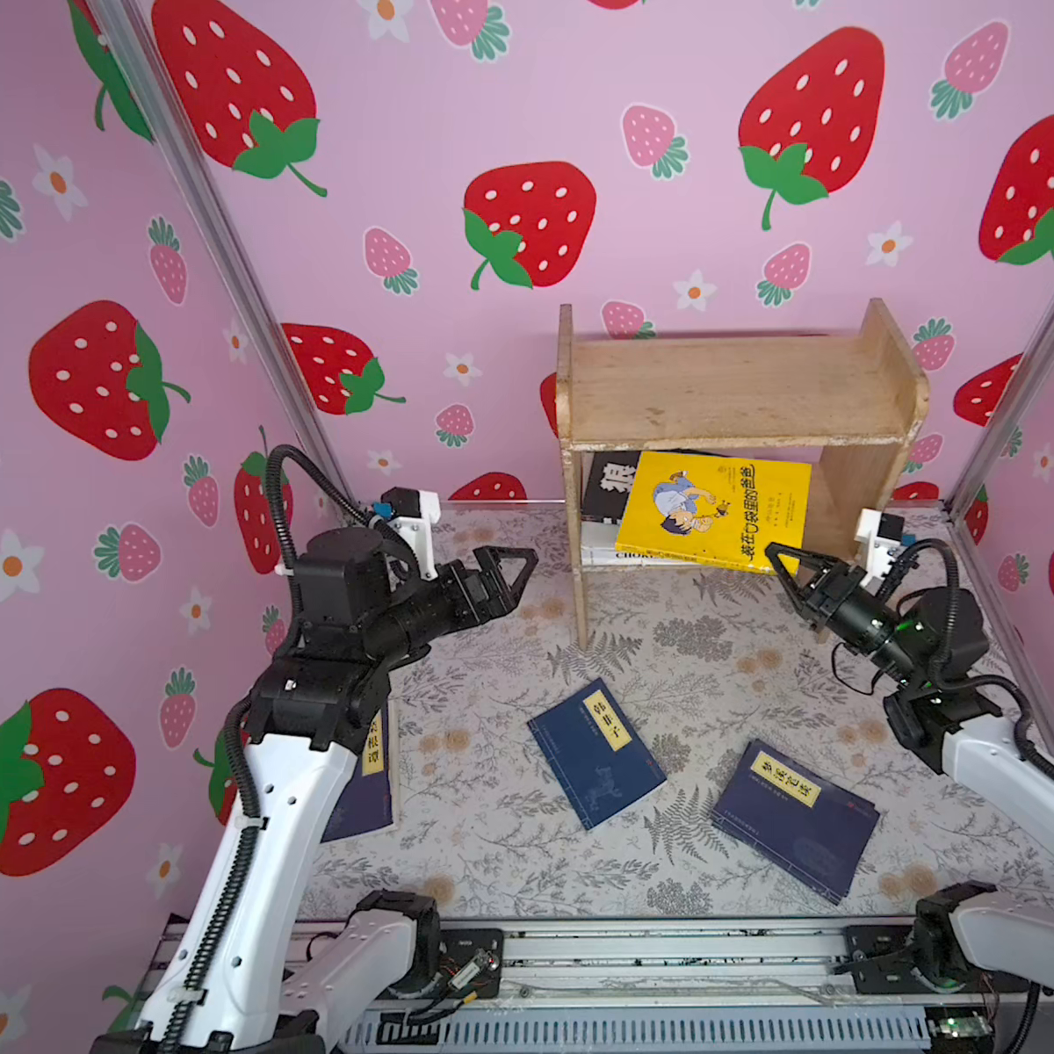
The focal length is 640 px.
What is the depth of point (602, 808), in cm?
87.5
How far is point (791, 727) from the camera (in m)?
0.954
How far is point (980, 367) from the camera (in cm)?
106.8
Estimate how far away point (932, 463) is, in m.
1.219
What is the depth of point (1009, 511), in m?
1.161
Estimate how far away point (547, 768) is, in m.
0.910
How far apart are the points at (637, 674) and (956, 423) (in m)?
0.718
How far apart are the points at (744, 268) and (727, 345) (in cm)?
19.2
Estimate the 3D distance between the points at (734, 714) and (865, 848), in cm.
24.5
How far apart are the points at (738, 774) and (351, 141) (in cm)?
96.8
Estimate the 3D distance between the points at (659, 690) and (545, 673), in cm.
18.2
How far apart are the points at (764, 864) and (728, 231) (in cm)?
86.0
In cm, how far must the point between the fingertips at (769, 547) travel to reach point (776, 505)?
5.3
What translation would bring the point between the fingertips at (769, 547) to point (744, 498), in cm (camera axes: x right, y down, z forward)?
-2.3, -5.9, 3.0
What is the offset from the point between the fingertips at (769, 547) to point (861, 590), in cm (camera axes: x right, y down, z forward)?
8.4, 4.7, -5.2
